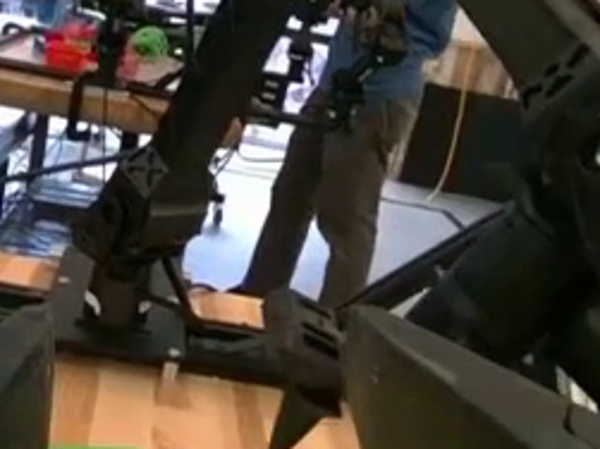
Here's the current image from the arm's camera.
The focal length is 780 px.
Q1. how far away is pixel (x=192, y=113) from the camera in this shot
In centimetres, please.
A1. roughly 56.3 centimetres

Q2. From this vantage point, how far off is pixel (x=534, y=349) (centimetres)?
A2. roughly 40.6 centimetres

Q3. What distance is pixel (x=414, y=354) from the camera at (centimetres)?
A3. roughly 9.2 centimetres

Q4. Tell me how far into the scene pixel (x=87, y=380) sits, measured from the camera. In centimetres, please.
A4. roughly 59.8 centimetres

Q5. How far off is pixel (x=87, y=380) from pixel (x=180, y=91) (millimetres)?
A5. roughly 239 millimetres

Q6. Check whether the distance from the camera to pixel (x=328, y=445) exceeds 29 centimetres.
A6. yes

